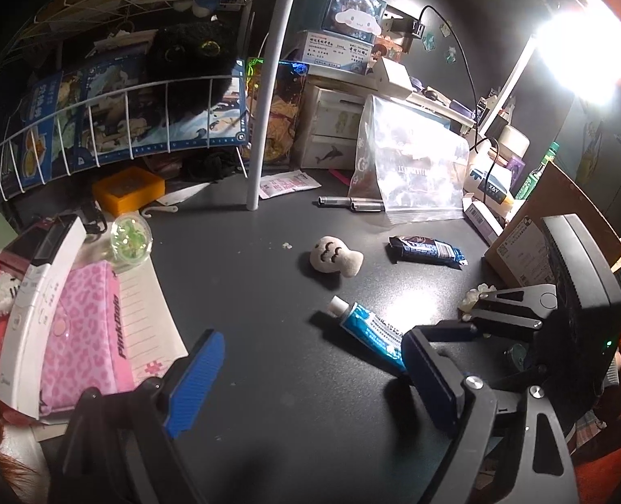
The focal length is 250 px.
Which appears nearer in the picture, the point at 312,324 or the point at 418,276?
the point at 312,324

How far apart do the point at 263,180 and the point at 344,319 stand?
0.708 ft

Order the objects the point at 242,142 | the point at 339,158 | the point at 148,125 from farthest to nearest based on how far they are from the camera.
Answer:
the point at 339,158, the point at 242,142, the point at 148,125

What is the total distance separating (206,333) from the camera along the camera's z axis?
106 mm

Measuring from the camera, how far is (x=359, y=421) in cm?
14.0

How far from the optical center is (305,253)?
0.794 ft

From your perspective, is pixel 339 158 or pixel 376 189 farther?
pixel 339 158

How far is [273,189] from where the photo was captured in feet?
0.980

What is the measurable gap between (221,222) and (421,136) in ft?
0.996

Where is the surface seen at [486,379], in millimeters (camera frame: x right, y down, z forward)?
(171, 122, 174)

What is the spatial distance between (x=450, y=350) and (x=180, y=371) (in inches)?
8.67

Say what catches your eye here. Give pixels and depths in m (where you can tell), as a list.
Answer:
- cardboard box (521,248): 0.250 m
- wire rack (129,124)
- clear bag (408,172)
- white plush toy (335,259): 0.217 m
- orange box (128,190): 0.211 m
- white post (266,103): 0.186 m

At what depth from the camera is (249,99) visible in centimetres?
25.8

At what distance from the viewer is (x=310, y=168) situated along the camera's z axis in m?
0.365

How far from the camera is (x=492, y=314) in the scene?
156 mm

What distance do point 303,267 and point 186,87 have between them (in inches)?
7.78

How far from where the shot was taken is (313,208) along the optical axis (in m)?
0.296

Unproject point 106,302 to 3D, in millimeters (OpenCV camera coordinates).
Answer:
(-141, 33, 127)
